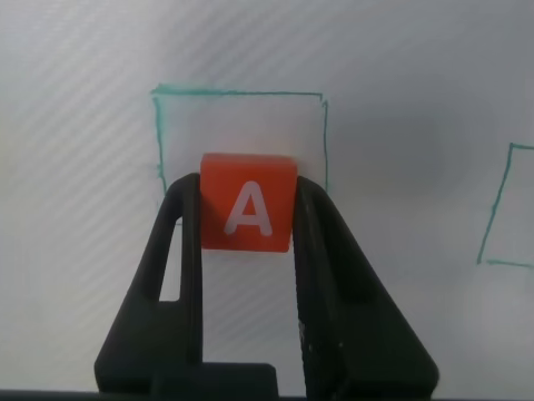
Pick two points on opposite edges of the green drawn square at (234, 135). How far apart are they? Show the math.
True size ≈ 5.7 cm
Edges: (157, 136), (325, 135)
Size in pixels = √((325 - 157)² + (136 - 135)²) = 168 px
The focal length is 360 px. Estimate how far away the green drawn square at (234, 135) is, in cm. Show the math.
Distance = focal length × true size / size in pixels = 360 × 5.7 / 168 = 12.2 cm
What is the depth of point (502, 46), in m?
0.114
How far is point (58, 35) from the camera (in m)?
0.114
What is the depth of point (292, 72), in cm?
11.7
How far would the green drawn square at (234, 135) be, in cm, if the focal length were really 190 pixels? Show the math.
Distance = focal length × true size / size in pixels = 190 × 5.7 / 168 = 6.4 cm
